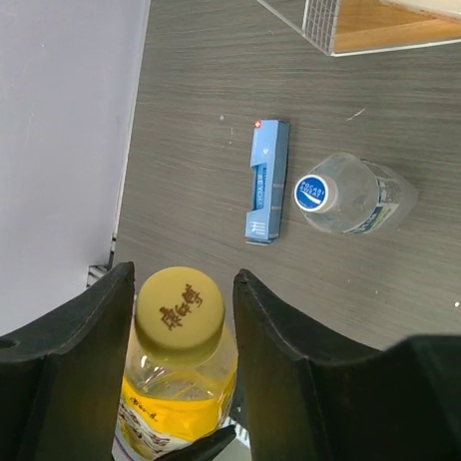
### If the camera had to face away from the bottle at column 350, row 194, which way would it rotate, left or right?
left

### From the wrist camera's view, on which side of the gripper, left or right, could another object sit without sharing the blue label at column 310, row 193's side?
left

